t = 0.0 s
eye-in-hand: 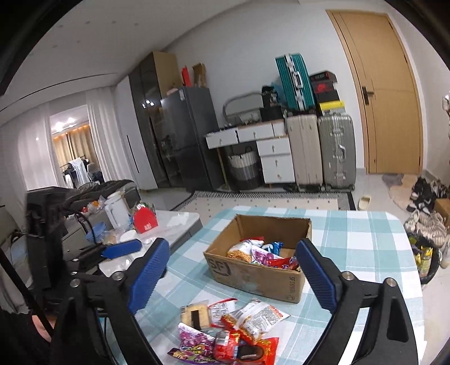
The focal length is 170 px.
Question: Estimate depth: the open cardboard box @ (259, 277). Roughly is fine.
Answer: 0.3 m.

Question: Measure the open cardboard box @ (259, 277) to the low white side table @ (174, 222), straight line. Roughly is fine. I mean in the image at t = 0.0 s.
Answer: 0.8 m.

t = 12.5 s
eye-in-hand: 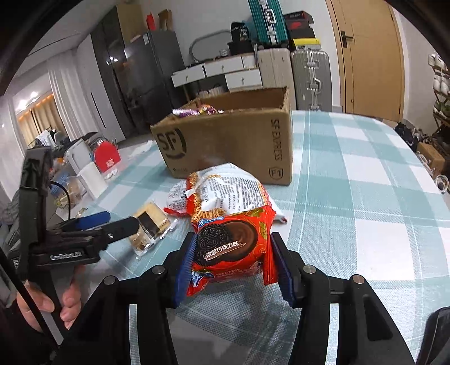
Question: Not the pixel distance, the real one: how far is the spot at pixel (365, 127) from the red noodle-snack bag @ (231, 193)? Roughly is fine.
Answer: 0.5 m.

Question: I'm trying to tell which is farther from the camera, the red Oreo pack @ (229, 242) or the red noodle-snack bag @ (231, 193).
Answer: The red noodle-snack bag.

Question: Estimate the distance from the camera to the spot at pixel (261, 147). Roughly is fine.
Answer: 0.2 m.

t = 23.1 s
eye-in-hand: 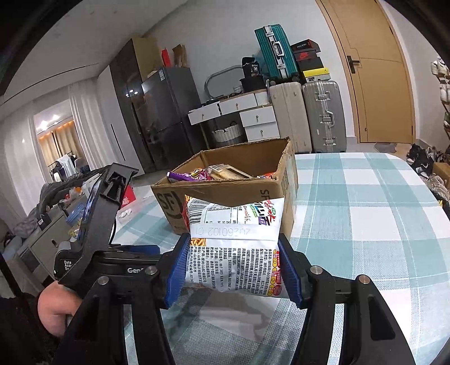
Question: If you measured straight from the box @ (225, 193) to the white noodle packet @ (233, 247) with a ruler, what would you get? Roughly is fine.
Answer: 0.1 m.

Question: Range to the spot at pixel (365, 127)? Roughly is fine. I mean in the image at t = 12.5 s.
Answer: 0.3 m.

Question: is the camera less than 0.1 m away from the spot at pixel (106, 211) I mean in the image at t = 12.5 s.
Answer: No.

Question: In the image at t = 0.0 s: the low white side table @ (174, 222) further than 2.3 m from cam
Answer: No.

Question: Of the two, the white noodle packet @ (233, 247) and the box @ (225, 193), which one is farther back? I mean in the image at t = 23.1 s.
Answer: The box.

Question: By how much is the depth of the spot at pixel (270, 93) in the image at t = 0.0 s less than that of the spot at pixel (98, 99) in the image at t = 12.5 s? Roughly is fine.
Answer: 0.5 m.

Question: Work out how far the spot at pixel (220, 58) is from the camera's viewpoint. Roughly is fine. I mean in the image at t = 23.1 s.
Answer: 1.8 m.

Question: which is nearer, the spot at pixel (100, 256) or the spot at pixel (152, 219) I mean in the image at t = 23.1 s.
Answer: The spot at pixel (100, 256).

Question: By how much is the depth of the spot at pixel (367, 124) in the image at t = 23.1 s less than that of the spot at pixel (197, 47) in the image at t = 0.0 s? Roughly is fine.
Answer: 0.5 m.

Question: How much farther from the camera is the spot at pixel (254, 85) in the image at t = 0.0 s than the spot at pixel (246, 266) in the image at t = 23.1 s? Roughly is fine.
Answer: 1.9 m.

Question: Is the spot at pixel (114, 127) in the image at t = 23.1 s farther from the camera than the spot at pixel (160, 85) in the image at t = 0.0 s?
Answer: Yes.

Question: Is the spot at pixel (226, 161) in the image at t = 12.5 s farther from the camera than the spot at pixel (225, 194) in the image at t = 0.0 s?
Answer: No.

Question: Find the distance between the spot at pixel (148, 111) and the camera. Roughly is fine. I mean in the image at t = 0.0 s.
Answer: 2.6 m.

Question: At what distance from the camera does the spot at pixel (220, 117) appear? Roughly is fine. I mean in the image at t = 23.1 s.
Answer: 2.1 m.

